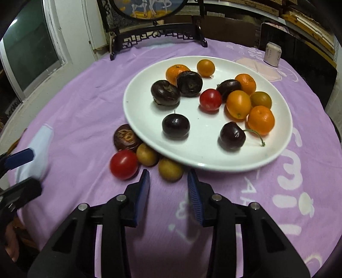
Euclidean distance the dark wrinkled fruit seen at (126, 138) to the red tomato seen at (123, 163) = 0.03 meters
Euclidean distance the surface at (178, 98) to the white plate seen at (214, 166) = 0.11 meters
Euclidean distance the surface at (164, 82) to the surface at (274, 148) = 0.16 meters
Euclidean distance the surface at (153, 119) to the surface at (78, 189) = 0.14 meters
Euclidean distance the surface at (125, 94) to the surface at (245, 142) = 0.17 meters
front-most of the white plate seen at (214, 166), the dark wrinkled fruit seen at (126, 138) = the white plate
